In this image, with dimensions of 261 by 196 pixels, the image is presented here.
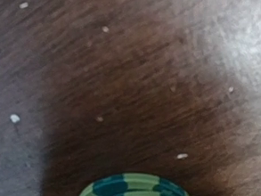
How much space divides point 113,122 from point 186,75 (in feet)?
0.07

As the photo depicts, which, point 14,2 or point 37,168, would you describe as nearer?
point 14,2

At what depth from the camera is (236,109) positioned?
0.08 meters

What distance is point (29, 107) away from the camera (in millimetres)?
79

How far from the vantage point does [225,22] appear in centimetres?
6.5

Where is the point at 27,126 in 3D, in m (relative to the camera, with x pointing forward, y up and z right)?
(0.082, -0.008, -0.029)

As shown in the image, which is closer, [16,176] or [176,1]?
[176,1]

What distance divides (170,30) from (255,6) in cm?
2.1

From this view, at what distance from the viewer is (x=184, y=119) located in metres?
0.08

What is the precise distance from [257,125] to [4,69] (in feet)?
0.23

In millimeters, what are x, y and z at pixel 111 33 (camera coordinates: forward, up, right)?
(68, 15, -4)

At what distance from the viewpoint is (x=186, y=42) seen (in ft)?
0.22

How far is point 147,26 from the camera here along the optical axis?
2.63 inches

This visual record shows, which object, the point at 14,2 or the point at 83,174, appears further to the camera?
the point at 83,174

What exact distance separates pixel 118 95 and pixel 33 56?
0.02 metres

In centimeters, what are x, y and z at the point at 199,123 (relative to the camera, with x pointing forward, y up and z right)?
(7.8, -0.7, 1.8)

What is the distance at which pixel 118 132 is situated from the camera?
3.19 inches

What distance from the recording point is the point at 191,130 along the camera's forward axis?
80 mm

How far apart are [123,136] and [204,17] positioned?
0.04 m

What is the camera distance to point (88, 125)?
3.16 inches

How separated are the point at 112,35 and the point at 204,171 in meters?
0.05
